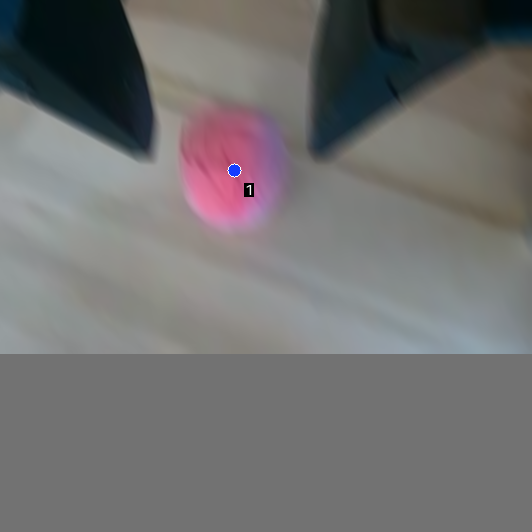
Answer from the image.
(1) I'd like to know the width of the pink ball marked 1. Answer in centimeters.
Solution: 2.7
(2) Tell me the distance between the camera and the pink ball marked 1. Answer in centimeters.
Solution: 10.6
